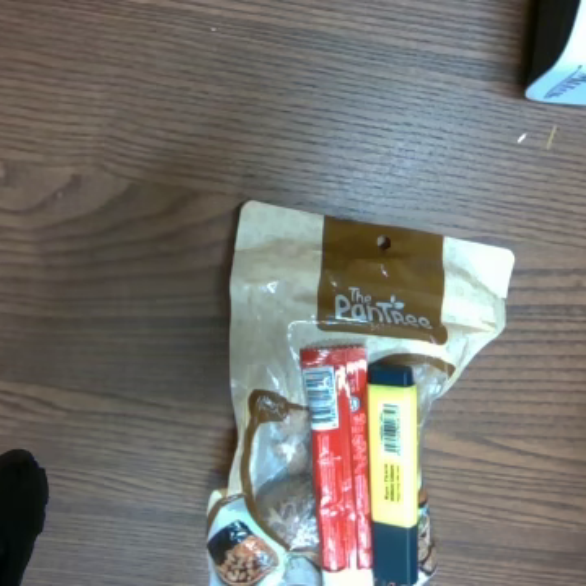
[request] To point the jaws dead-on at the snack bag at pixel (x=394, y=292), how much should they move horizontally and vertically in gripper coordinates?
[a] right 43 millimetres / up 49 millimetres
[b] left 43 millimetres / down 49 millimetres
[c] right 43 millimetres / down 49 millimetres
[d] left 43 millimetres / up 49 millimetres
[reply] c
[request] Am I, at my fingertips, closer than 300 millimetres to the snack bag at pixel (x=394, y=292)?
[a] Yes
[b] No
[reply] a
